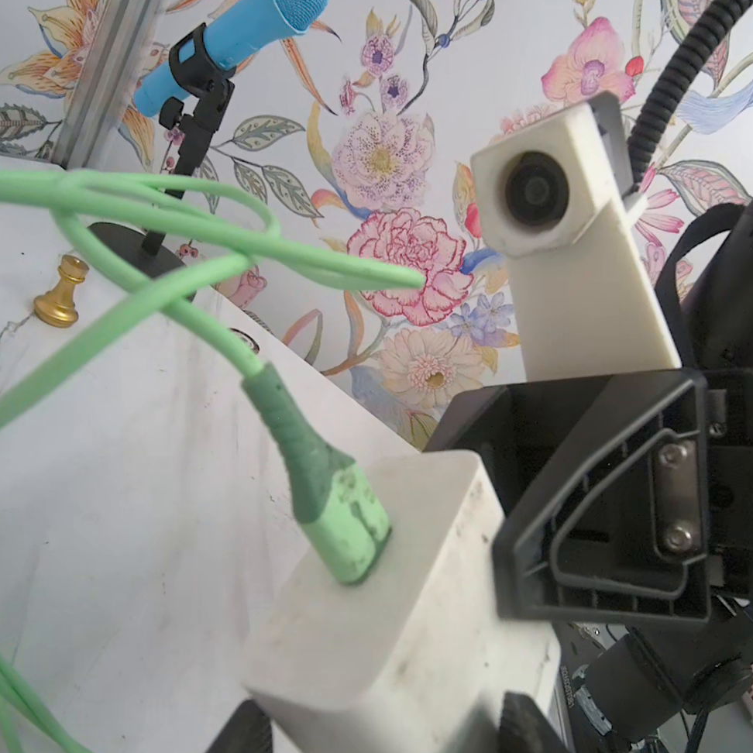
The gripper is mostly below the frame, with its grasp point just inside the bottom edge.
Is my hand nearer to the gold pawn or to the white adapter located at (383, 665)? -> The white adapter.
